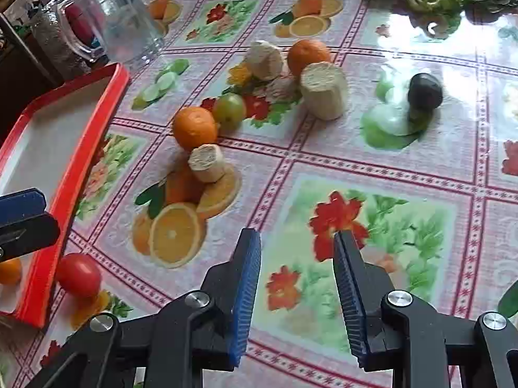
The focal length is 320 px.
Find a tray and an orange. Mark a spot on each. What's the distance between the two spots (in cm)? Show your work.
Tray: at (49, 147), depth: about 31.4 cm
Orange: at (195, 126), depth: about 22.3 cm
Gap in the image plane: about 22.8 cm
Depth gap = 31.4 - 22.3 = 9.1 cm
Distance = sqrt(gap in the image plane^2 + depth gap^2) = sqrt(22.8^2 + 9.1^2) = 24.5 cm
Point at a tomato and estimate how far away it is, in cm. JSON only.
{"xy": [78, 273], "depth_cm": 16.5}
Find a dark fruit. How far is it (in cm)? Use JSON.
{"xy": [425, 96], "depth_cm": 20.3}
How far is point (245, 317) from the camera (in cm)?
8.1
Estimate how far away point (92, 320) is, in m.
0.064
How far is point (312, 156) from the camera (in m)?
0.214
